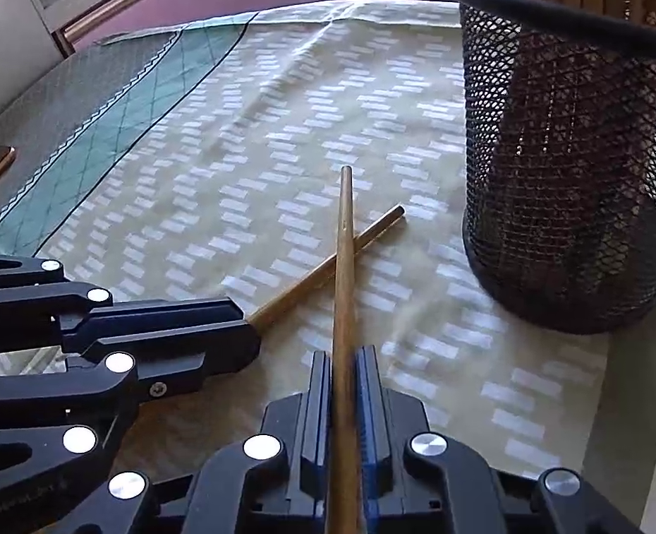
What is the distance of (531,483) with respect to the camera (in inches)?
2.63

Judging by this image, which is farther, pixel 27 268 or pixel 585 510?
pixel 27 268

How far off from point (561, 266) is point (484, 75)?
0.05 metres

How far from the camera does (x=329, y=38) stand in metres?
0.26

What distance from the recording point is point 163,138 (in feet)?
0.81

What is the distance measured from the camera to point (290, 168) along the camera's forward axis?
195mm

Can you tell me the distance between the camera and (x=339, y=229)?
157 mm

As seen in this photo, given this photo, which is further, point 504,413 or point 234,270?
point 234,270

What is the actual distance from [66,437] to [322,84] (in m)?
0.22

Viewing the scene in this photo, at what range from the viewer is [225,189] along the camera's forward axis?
0.649 ft

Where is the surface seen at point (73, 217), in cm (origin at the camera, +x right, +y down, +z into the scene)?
(-14.9, -2.8, 22.1)

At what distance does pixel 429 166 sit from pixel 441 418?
4.15 inches

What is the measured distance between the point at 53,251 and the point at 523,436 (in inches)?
9.39

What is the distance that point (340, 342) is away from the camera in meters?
0.12

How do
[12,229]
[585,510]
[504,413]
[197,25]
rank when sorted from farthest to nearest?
[197,25], [12,229], [504,413], [585,510]

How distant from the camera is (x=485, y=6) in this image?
64mm

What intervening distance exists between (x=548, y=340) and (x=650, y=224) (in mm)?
50

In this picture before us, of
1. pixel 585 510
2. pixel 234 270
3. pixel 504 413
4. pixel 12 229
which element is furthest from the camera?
pixel 12 229

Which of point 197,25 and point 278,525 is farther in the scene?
point 197,25

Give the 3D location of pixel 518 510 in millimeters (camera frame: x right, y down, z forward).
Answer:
(34, 44, 64)

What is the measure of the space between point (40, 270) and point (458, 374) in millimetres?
140

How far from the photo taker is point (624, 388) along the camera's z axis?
102mm

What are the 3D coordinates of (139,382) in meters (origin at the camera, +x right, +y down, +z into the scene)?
(-0.049, 0.030, 0.103)
